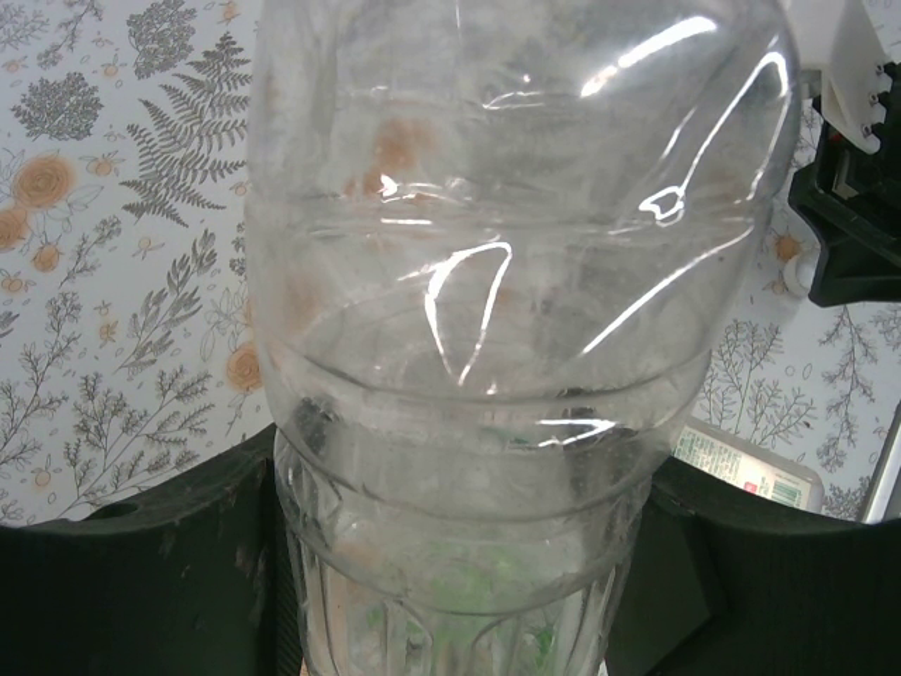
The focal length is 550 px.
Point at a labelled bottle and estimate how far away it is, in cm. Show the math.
Location: (748, 471)
Edges: (680, 437), (821, 500)
Size in the image = sqrt((821 - 680)^2 + (500 - 437)^2) = 154 px
Actual size ≈ 8.4 cm
Depth = focal length * actual size / size in the image = 550 * 8.4 / 154 = 30.0 cm
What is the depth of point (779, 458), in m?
0.285
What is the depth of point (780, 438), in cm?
34.2
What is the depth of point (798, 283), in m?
0.366
